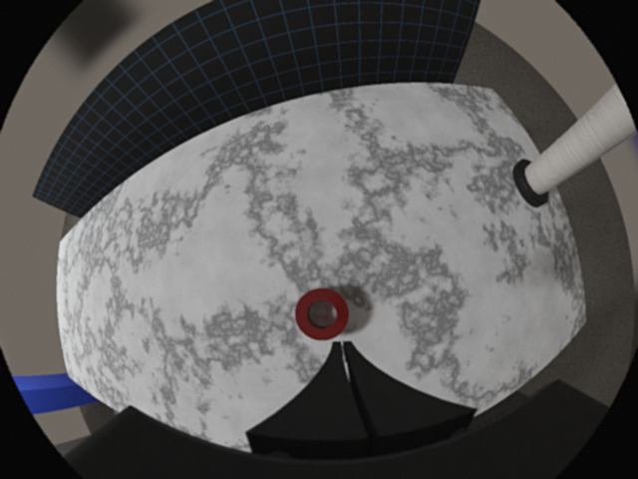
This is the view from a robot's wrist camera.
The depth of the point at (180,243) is 28.0 cm.
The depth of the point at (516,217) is 22.3 cm.
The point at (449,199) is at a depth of 24.5 cm.
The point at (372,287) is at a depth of 23.2 cm.
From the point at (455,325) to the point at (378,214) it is 17.4 cm.
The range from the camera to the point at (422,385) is 19.2 cm.
